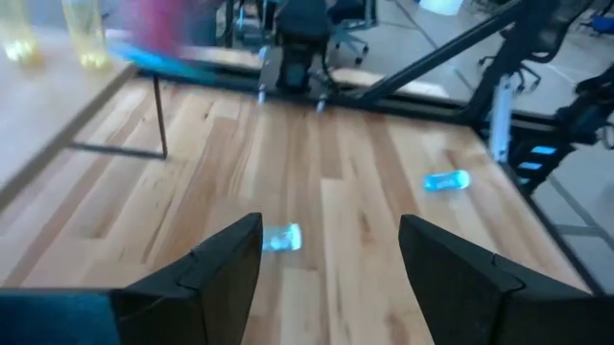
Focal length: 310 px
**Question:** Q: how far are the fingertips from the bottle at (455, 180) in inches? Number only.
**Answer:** 15.5

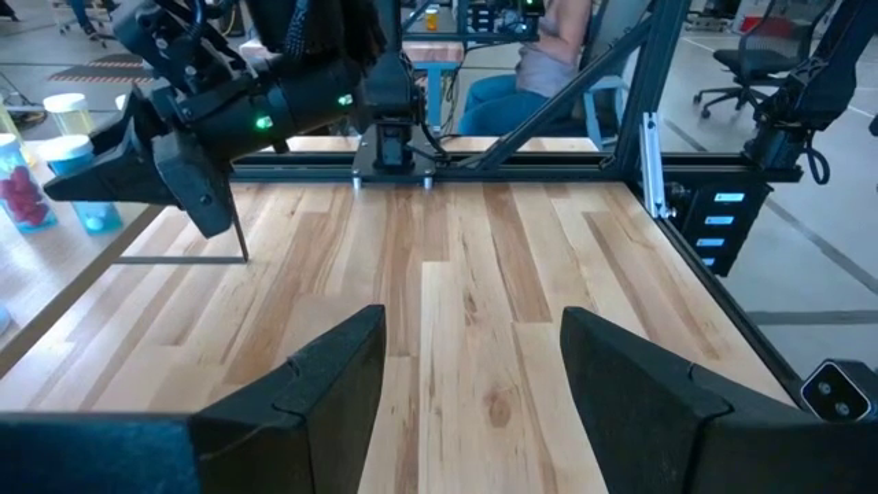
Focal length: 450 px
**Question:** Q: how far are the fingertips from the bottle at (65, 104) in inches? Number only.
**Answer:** 15.9

